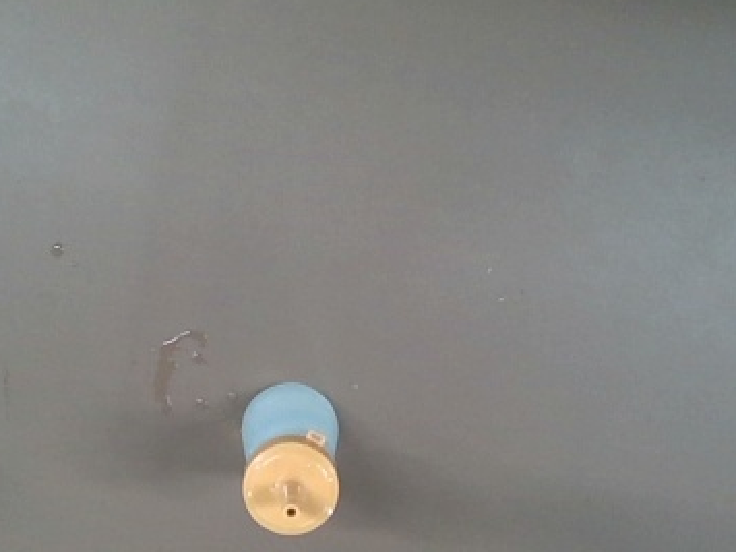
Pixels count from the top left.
I want to know how far the spot at x=681, y=284 is from the camera. Give it in cm. Tell me briefly. The spot at x=681, y=284 appears at a camera distance of 61.1 centimetres.
At what distance from the camera does the spot at x=251, y=307 appear in cm? Tell me briefly. In this image, the depth of the spot at x=251, y=307 is roughly 57.9 centimetres.
Tell me how far into the scene the spot at x=302, y=21 sits, measured from the camera. Give it in cm. Tell me briefly. The camera is separated from the spot at x=302, y=21 by 57.8 centimetres.
